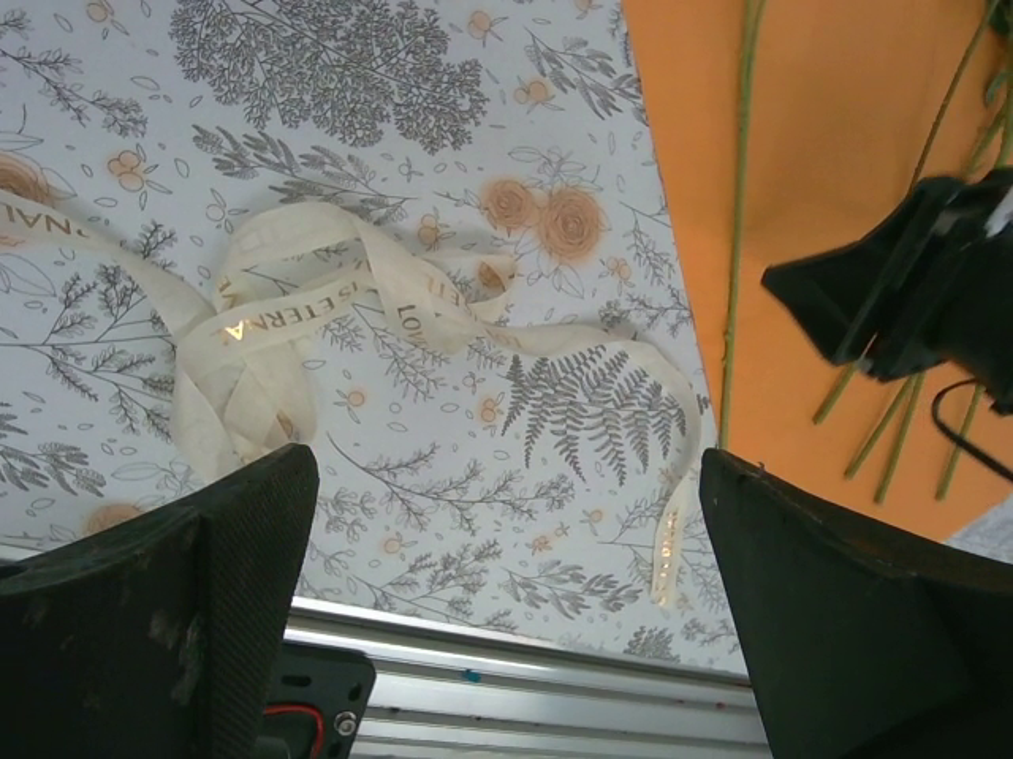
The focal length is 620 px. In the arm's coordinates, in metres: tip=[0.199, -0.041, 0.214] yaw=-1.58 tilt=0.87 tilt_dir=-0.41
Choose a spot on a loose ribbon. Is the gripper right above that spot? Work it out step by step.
Loose ribbon: pixel (318, 302)
Going straight down, the gripper lands at: (353, 385)
Gap right in the image ~ -0.019 m
Gap up in the image ~ 0.044 m
Image right, in the arm's axes = (cos(yaw), sin(yaw)) = (cos(-1.58), sin(-1.58)) = (-0.009, -1.000)
Image up, in the arm's axes = (-sin(yaw), cos(yaw)) = (1.000, -0.009)
Move = gap right * image right + gap up * image up = -0.019 * (-0.009, -1.000) + 0.044 * (1.000, -0.009) = (0.044, 0.019) m
Target = tip + move = (0.199, -0.041) + (0.044, 0.019) = (0.243, -0.022) m
Length of the move = sqrt(0.044**2 + 0.019**2) = 0.048 m
Lined up (within 0.02 m)? 0.048 >= 0.02, so no
